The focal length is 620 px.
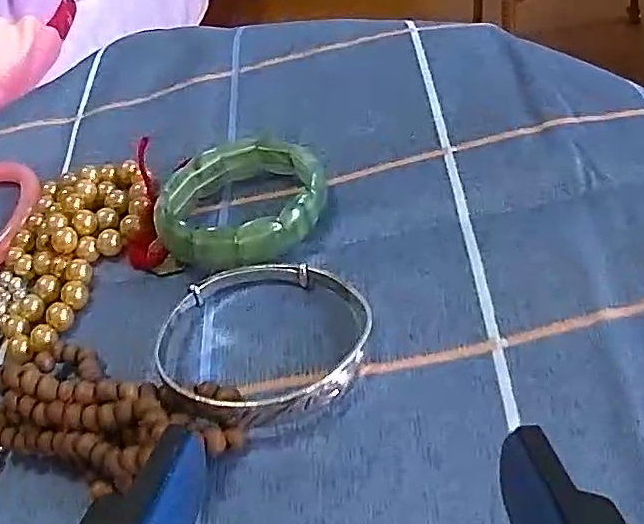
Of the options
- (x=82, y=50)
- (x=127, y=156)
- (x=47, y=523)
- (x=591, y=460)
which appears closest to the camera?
(x=591, y=460)

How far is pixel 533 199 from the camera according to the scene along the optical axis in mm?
209

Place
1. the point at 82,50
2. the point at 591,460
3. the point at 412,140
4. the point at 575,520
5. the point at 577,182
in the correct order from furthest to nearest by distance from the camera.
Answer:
the point at 82,50 > the point at 412,140 > the point at 577,182 > the point at 591,460 > the point at 575,520

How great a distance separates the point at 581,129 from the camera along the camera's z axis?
22.4 centimetres

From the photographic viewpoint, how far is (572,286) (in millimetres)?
183

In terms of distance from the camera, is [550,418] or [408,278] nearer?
[550,418]

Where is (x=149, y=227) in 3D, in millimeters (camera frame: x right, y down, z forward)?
(-70, -14, 243)

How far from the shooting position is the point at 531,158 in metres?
0.22

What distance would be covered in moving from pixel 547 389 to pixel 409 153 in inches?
4.47

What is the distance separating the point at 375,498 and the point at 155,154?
0.628 ft

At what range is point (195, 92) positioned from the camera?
0.990ft

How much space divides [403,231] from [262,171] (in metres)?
0.07

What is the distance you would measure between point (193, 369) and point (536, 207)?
0.13 metres

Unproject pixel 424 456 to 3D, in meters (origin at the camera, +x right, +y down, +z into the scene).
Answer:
(0.028, 0.053, 0.161)

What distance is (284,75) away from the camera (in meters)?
0.29

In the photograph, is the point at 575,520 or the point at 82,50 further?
the point at 82,50

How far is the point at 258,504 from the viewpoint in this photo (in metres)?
0.16

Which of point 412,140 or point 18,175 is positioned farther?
point 18,175

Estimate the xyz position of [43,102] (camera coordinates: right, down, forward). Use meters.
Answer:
(-0.167, -0.095, 0.332)

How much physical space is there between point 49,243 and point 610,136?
0.23m

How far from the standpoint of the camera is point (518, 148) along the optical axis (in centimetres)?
22.6

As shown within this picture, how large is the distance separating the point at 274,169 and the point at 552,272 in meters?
0.12

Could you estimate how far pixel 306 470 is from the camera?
16.6 centimetres
